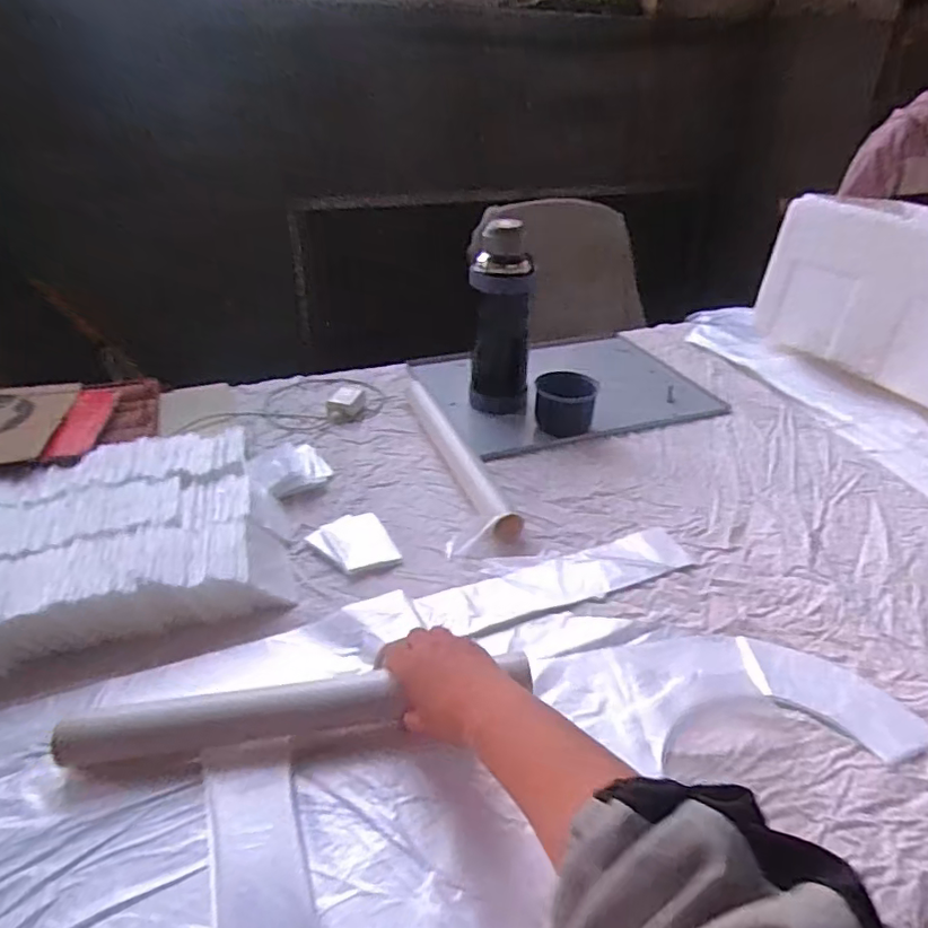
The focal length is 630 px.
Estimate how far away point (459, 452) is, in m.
0.83
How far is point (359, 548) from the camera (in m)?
0.69
